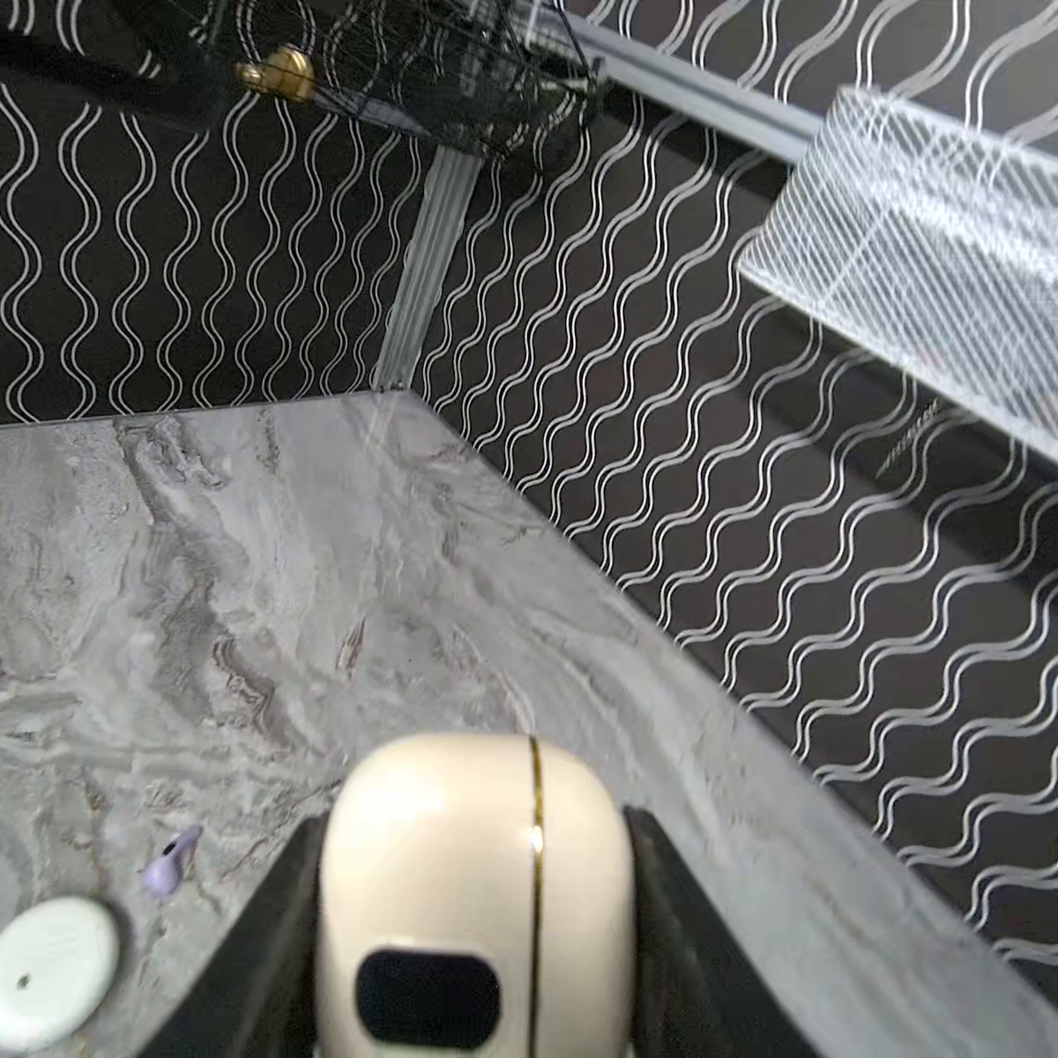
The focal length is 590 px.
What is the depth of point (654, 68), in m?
0.514
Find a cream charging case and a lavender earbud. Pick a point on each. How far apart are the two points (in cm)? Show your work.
Cream charging case: pixel (479, 861), depth ≈ 7.5 cm
Lavender earbud: pixel (161, 875), depth ≈ 28.7 cm
Difference in the image plane ≈ 19.4 cm
Depth difference = 28.7 - 7.5 = 21.2 cm
Total distance = √(difference in the image plane² + depth difference²) = √(19.4² + 21.2²) = 28.7 cm
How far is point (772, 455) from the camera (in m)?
0.540
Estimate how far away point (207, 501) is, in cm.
49.3
